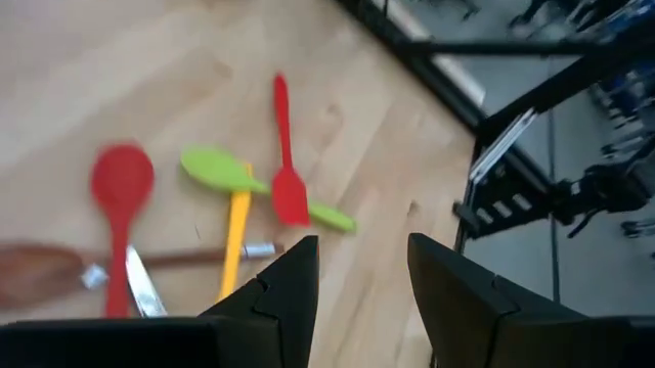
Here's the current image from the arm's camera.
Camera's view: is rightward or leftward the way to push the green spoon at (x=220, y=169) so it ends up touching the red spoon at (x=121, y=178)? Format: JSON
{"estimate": "leftward"}

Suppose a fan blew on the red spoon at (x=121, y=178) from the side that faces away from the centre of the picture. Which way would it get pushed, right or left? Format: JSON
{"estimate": "right"}

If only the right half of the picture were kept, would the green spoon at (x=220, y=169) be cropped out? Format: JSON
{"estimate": "yes"}

